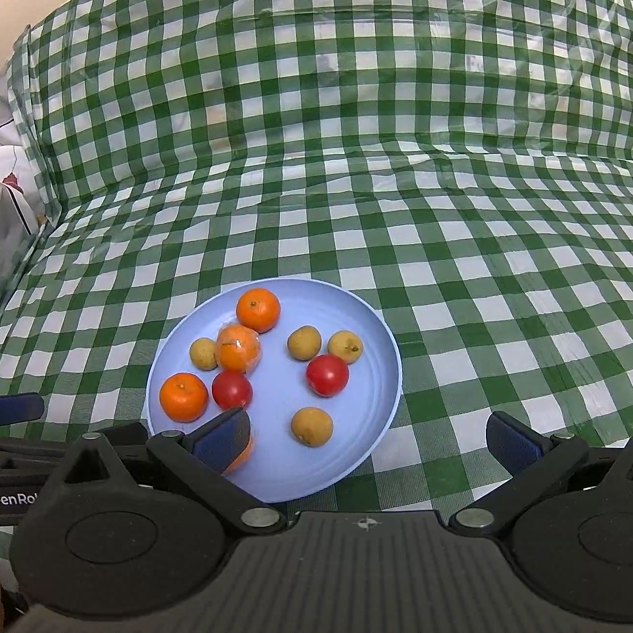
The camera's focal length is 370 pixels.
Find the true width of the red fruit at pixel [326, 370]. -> 3.1 centimeters
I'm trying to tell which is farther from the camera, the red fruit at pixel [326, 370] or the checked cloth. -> the checked cloth
